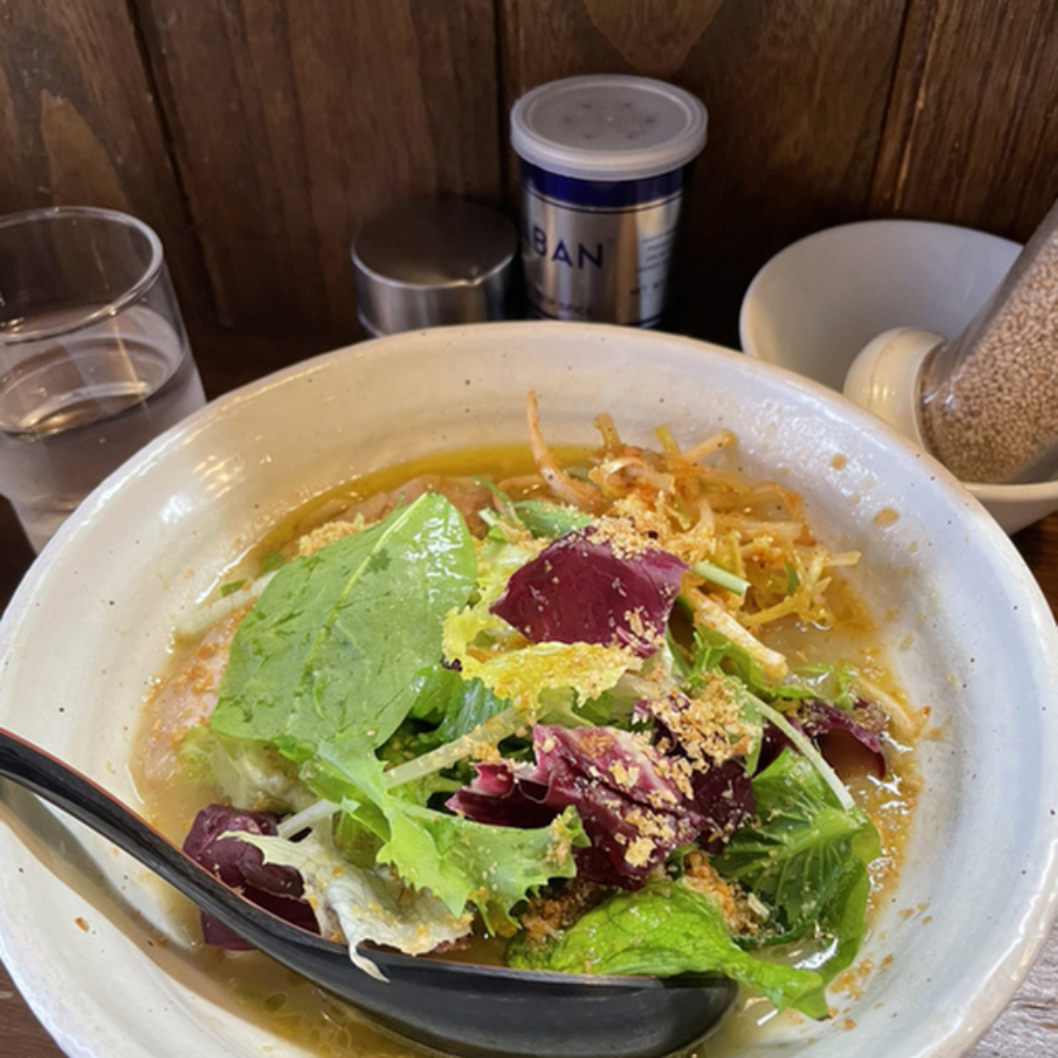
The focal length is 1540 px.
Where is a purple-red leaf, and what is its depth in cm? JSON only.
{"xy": [597, 795], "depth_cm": 31.3}
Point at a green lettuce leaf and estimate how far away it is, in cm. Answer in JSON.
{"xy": [670, 946], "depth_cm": 30.2}
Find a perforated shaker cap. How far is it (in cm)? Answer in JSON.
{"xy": [609, 128], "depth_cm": 41.5}
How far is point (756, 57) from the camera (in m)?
0.418
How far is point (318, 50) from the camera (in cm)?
43.4
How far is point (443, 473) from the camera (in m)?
0.418
